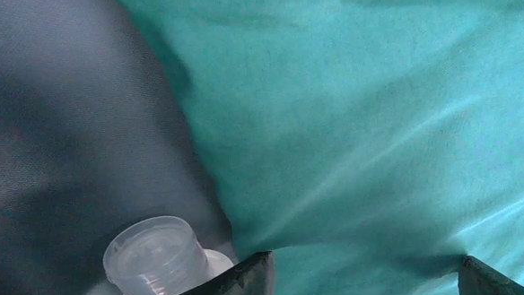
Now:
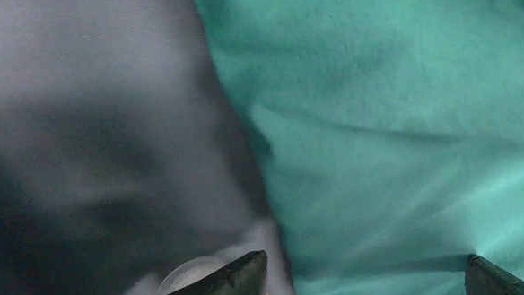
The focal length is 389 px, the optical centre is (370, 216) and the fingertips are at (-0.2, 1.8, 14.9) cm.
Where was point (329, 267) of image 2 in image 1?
[275, 226]
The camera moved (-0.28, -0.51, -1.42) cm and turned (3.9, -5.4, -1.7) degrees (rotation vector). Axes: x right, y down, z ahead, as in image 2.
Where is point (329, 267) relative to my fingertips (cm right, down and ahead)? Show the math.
In image 1: (275, 226)
Lens distortion: too large to triangulate
Depth ≈ 15.1 cm
Right of the camera = (x - centre x) × depth / focal length = (329 - 370) × 15.1 / 389 = -1.6 cm
Down from the camera = (y - centre y) × depth / focal length = (267 - 216) × 15.1 / 389 = 2.0 cm
From the fingertips = (right, down, depth) - fingertips = (-1.6, 2.0, 15.1) - (-0.2, 1.8, 14.9) = (-1.4, 0.2, 0.2) cm
Between the fingers? yes
